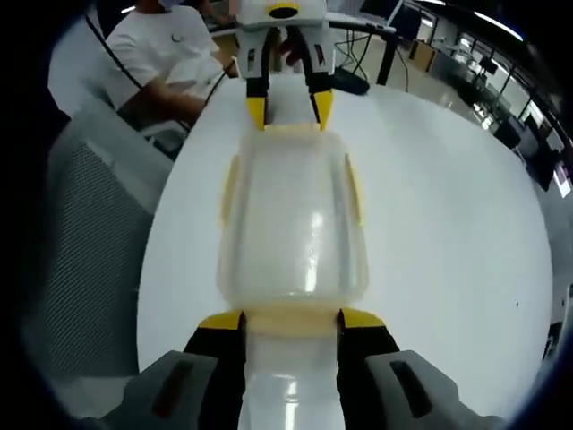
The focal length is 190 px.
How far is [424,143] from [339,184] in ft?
0.680

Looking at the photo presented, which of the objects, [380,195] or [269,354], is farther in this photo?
[380,195]

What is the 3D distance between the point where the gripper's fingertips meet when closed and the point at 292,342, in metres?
0.045

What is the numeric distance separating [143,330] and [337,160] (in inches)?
11.78

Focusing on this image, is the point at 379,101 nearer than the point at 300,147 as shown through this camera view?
No

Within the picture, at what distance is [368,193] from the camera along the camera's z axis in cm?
19.7

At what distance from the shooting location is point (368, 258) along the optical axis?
16.9cm

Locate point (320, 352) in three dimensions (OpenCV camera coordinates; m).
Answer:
(0.026, 0.110, 0.130)

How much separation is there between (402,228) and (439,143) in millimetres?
220

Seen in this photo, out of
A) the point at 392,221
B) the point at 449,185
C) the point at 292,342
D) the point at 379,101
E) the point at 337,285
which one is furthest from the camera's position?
the point at 379,101

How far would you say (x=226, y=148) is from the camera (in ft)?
0.750

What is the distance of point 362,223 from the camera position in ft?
0.590

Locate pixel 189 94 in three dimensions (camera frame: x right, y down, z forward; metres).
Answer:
(-0.277, -0.351, 0.384)

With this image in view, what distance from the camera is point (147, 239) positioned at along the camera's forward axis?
18.7cm

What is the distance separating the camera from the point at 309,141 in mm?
220

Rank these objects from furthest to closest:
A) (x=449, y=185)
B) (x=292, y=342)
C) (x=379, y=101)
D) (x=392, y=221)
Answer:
(x=379, y=101), (x=449, y=185), (x=392, y=221), (x=292, y=342)

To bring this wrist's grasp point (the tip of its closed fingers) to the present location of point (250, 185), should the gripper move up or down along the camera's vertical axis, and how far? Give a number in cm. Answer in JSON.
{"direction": "up", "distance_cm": 9.1}

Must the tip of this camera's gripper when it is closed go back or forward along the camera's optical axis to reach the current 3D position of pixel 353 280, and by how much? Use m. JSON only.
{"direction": "forward", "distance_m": 0.031}

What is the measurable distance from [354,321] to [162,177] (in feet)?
0.890

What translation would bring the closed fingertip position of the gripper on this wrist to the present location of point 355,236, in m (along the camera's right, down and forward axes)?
(0.052, -0.040, 0.044)

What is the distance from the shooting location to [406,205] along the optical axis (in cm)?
19.1

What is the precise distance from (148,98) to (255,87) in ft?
1.352

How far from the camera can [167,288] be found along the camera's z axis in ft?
0.516

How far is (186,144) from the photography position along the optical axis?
0.779ft

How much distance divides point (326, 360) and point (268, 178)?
180 millimetres

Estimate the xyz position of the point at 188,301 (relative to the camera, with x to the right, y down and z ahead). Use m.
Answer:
(-0.098, 0.078, 0.154)

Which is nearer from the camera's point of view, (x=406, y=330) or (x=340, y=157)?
(x=406, y=330)
